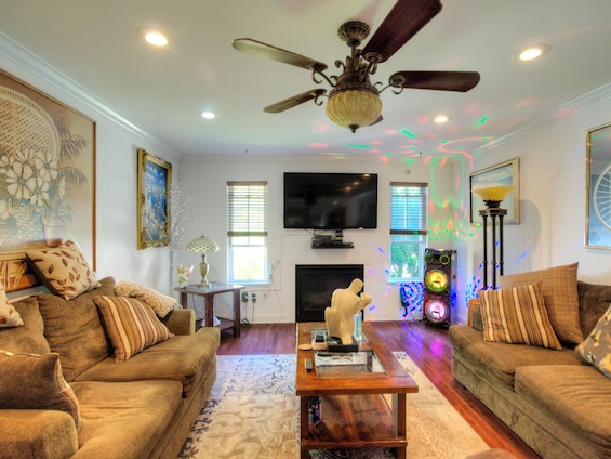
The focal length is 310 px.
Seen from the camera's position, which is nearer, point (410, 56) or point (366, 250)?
point (410, 56)

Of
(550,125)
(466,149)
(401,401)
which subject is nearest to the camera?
(401,401)

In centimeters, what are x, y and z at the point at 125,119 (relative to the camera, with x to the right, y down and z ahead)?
(-173, -106, 310)

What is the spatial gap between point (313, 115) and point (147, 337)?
2293 millimetres

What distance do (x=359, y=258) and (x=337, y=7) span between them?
358cm

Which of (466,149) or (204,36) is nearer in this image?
(204,36)

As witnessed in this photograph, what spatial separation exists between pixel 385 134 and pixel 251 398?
2954 millimetres

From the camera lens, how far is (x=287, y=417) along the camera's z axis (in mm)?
2248

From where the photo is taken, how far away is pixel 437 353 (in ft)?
11.2

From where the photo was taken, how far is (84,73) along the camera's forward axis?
7.36ft

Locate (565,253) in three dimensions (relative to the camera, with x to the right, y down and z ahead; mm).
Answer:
(2341, 219, 2712)

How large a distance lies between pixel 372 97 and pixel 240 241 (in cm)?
354

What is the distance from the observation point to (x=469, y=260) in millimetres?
4189

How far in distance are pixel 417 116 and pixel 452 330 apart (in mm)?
1996

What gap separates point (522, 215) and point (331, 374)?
2.75m

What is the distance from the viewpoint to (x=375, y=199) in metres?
4.63

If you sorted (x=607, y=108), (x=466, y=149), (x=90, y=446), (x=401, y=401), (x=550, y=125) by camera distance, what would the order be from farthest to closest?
1. (x=466, y=149)
2. (x=550, y=125)
3. (x=607, y=108)
4. (x=401, y=401)
5. (x=90, y=446)

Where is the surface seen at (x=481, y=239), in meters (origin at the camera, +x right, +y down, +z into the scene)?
(2.29, 0.13, 3.94)

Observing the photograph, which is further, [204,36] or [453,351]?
[453,351]

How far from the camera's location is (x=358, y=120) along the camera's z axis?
5.23 ft

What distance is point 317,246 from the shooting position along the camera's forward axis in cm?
456

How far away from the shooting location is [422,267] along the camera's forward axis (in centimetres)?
482

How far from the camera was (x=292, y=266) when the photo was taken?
15.3 feet
